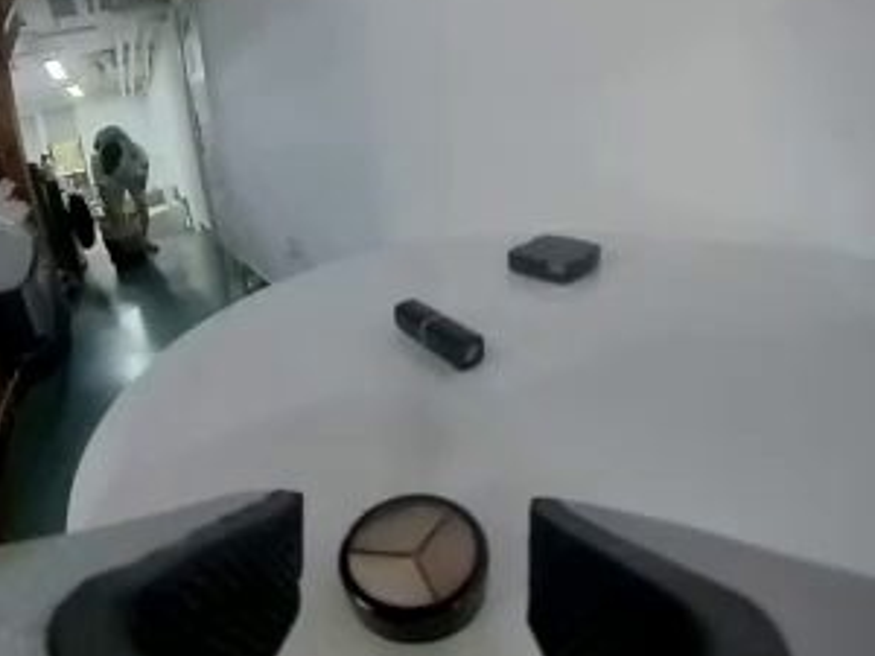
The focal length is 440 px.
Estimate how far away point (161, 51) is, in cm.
353.4
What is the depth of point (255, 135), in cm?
189.7
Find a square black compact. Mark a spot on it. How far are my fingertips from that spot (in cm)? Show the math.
Where the fingertips would meet: pixel (388, 488), depth ≈ 10.7 cm
Square black compact: pixel (558, 260), depth ≈ 36.4 cm
Ahead = object depth - fingertip depth = 36.4 - 10.7 = 25.7 cm
Right of the fingertips ≈ 12.9 cm
Down from the fingertips ≈ -7.1 cm
Distance = √(ahead² + right² + down²) = √(25.7² + 12.9² + (-7.1)²) = 29.6 cm
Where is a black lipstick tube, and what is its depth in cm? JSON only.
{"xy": [438, 336], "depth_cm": 26.7}
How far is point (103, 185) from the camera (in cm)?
288.2
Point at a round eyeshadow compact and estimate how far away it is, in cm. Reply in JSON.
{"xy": [415, 567], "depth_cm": 12.1}
